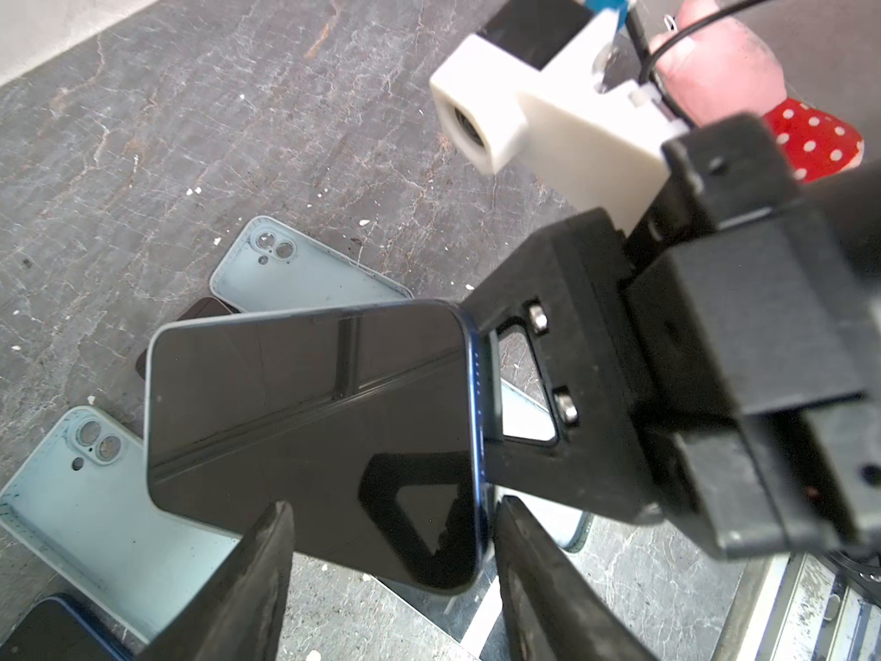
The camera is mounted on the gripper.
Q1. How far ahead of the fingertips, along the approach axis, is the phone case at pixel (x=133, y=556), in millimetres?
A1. 82

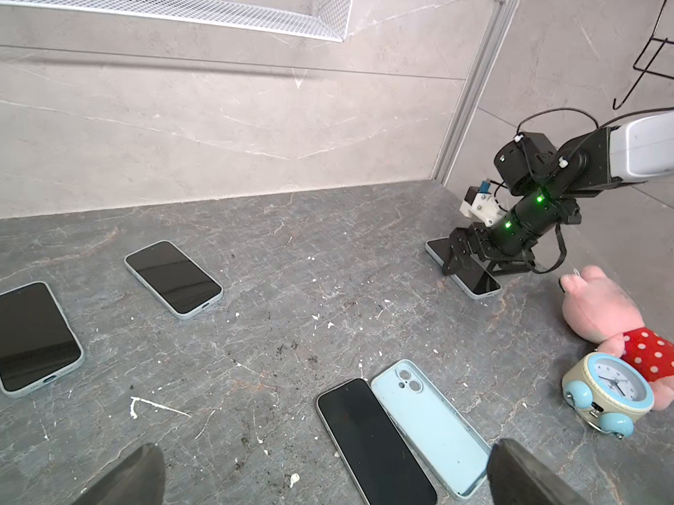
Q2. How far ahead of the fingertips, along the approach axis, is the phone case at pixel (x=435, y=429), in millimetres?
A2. 216

